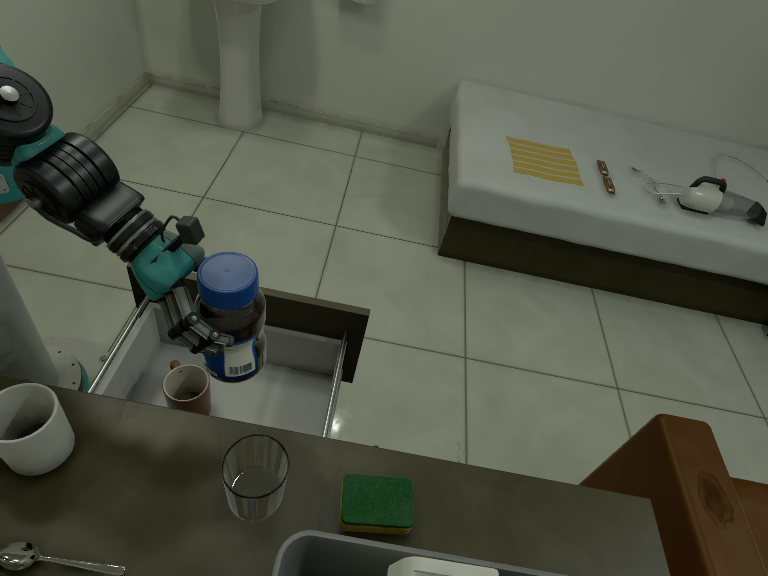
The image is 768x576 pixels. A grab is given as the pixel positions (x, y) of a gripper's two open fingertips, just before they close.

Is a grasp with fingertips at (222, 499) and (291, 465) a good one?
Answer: Yes

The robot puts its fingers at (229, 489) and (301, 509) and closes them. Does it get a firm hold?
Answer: No

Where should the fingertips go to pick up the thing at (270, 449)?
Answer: [[220, 497], [290, 491]]

